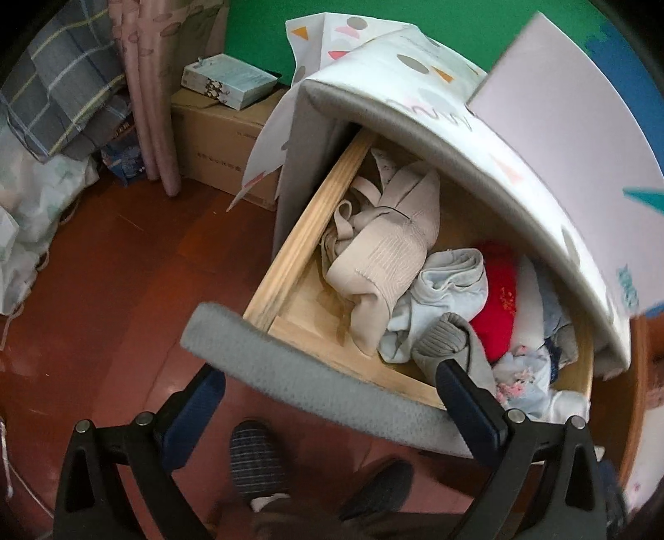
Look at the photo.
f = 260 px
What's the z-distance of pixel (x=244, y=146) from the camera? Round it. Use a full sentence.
The camera sees pixel (x=244, y=146) at a depth of 18 in.
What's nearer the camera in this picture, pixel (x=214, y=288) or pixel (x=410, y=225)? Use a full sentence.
When pixel (x=214, y=288) and pixel (x=410, y=225) are compared by distance to the camera, the closer is pixel (x=410, y=225).
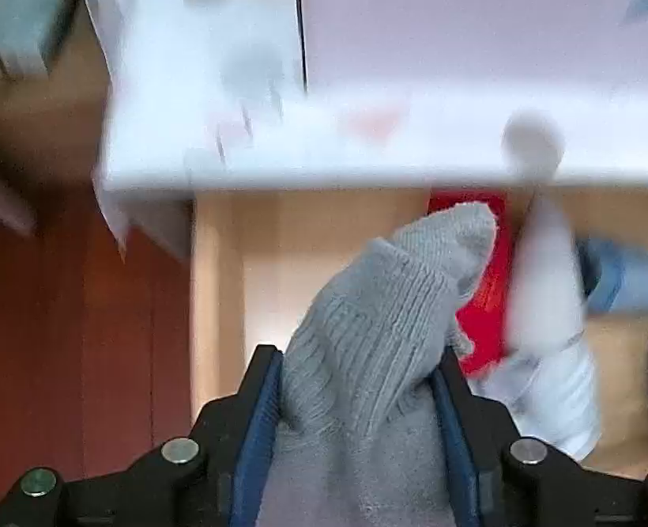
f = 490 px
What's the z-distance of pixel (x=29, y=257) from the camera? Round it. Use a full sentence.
The camera sees pixel (x=29, y=257) at a depth of 27 in.
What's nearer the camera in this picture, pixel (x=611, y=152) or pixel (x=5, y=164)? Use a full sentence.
When pixel (x=611, y=152) and pixel (x=5, y=164) are compared by distance to the camera, the closer is pixel (x=611, y=152).
